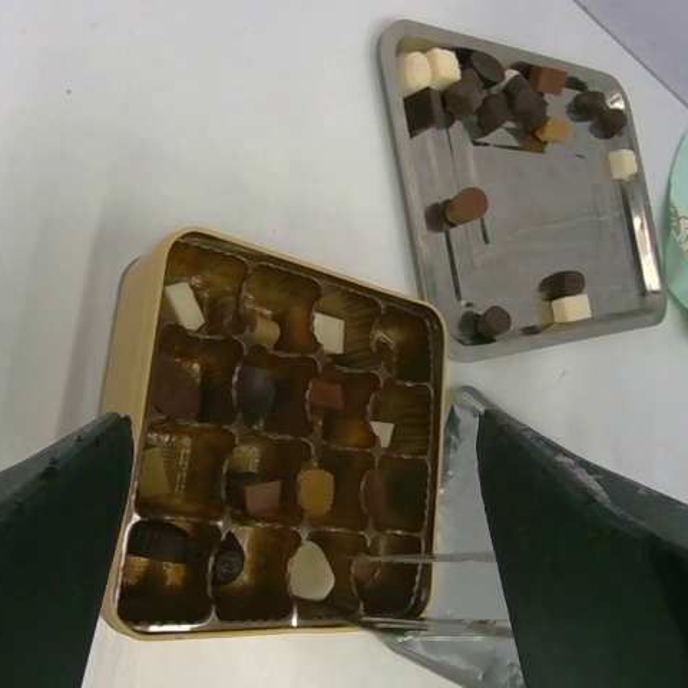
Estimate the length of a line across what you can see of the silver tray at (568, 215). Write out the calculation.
Real span ≈ 25.7 cm
Opposite edges: (498, 44), (552, 345)
Span in the image = √((552 − 498)² + (345 − 44)²) = 306 px
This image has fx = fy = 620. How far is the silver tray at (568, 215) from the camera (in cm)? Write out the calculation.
Depth = focal length × real span ÷ span in the image = 620 × 25.7 ÷ 306 = 52.1 cm
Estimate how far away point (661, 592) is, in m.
0.071
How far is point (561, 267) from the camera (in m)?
0.547
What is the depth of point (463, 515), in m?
0.436
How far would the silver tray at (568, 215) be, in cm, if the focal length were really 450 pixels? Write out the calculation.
Depth = focal length × real span ÷ span in the image = 450 × 25.7 ÷ 306 = 37.8 cm
